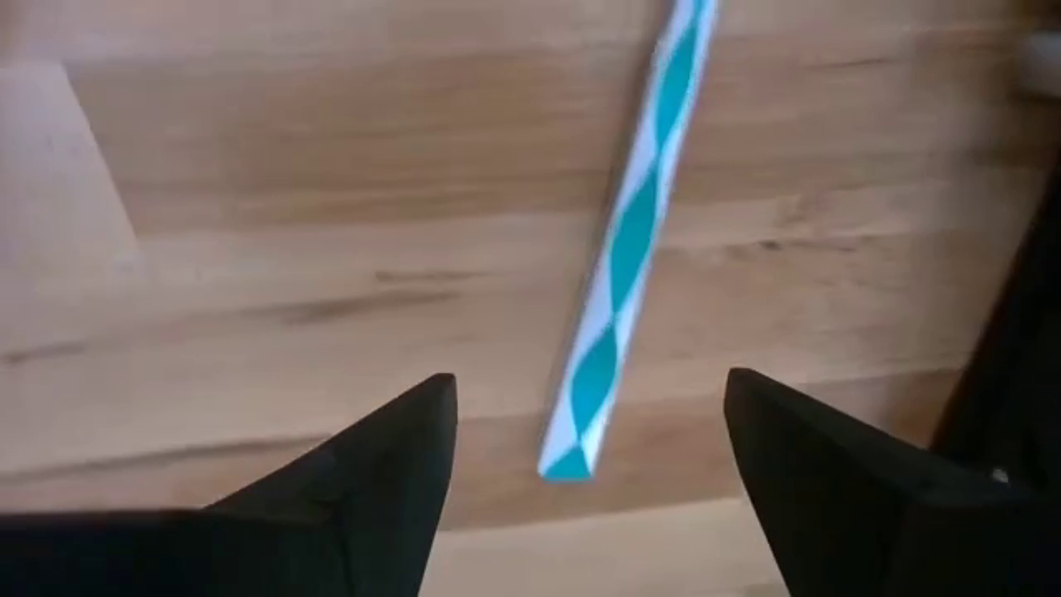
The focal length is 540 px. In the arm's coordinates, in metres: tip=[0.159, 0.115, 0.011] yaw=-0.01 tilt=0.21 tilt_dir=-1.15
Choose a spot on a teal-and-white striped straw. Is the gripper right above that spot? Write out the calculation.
Teal-and-white striped straw: pixel (594, 362)
Where the gripper would land: (579, 340)
Gap right in the picture ~ 0.004 m
Gap up in the picture ~ -0.006 m
Picture right, in the arm's axes = (cos(yaw), sin(yaw)) = (cos(-0.01), sin(-0.01)) = (1.000, -0.010)
Picture up, in the arm's axes = (-sin(yaw), cos(yaw)) = (0.010, 1.000)
Move = gap right * picture right + gap up * picture up = 0.004 * (1.000, -0.010) + (-0.006) * (0.010, 1.000) = (0.004, -0.006) m
New position = tip + move = (0.159, 0.115) + (0.004, -0.006) = (0.163, 0.109) m
Distance to move = sqrt(0.004**2 + (-0.006)**2) = 0.007 m
Lined up (within 0.02 m)? 0.007 < 0.02, so yes
